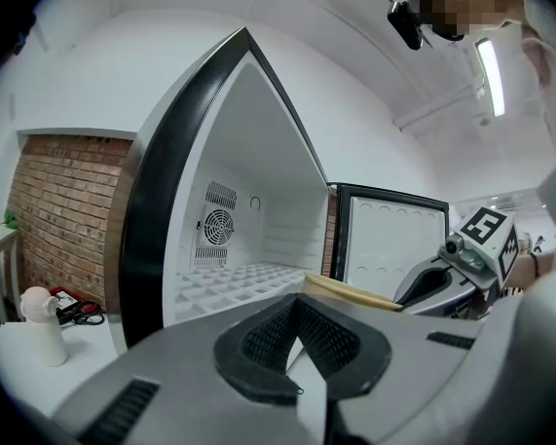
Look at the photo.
Question: Tell me how far into the scene the spot at pixel (318, 234) sits, measured from the camera.
a: 79.9 centimeters b: 39.3 centimeters
Answer: b

Question: What's the length of the vector from the spot at pixel (389, 241) to the spot at pixel (336, 192)?
a: 39.2 centimeters b: 21.3 centimeters
Answer: b

Question: Report the depth value at the spot at pixel (318, 188).
a: 38.9 centimeters b: 20.7 centimeters
Answer: a

Question: Can you tell how much farther the camera is from the spot at pixel (405, 172) than from the spot at pixel (389, 241)?
a: 104.2 centimeters b: 342.0 centimeters c: 188.8 centimeters
Answer: a

Question: Depth of the spot at pixel (331, 168) from the viewer?
a: 93.4 centimeters b: 54.4 centimeters
Answer: a

Question: Need to know how much deeper the spot at pixel (336, 192) is than the spot at pixel (205, 208).
a: 9.4 centimeters b: 6.2 centimeters
Answer: a

Question: Length of the straight line joining the spot at pixel (205, 208) and the spot at pixel (405, 172)?
a: 321.0 centimeters b: 141.9 centimeters c: 213.4 centimeters
Answer: c

